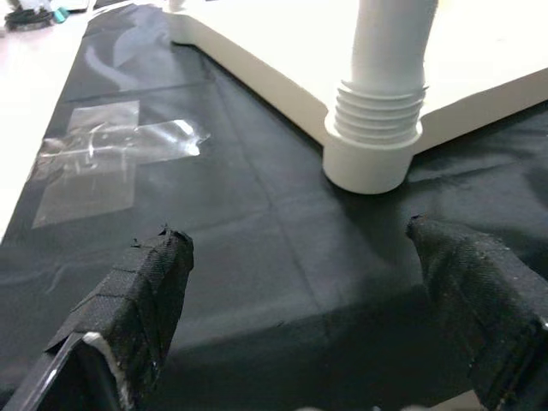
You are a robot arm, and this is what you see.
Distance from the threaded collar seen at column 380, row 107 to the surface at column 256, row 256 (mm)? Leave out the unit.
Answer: 97
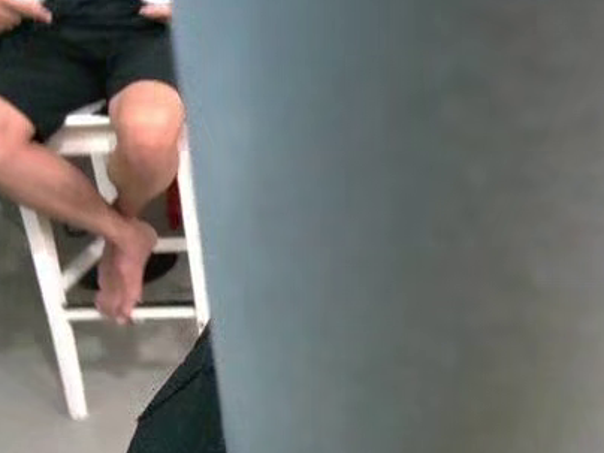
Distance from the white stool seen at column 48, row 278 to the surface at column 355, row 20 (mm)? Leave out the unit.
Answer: 1250
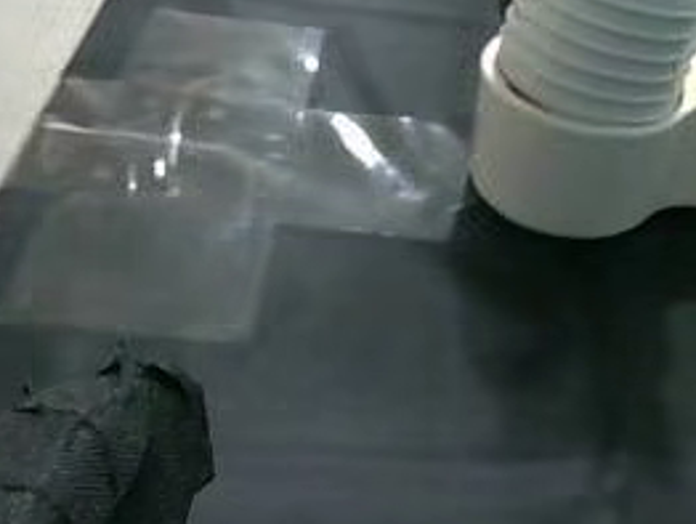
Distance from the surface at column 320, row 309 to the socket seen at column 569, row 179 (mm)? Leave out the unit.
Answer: 68
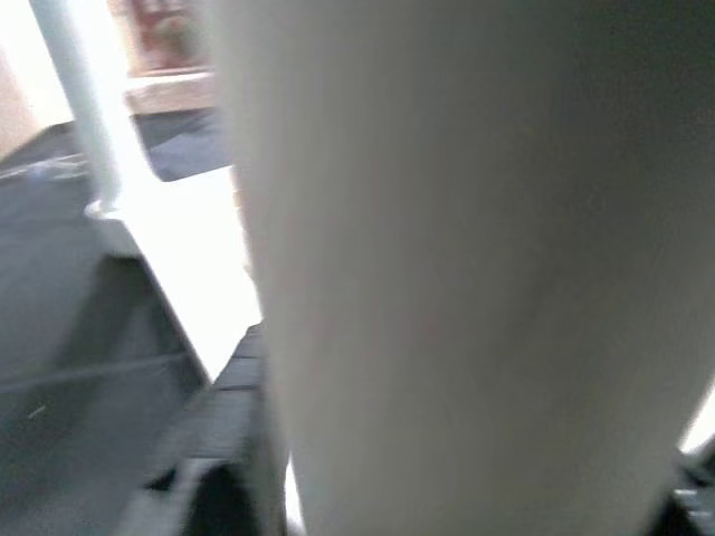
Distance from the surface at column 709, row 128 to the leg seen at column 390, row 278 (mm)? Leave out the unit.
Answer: 40
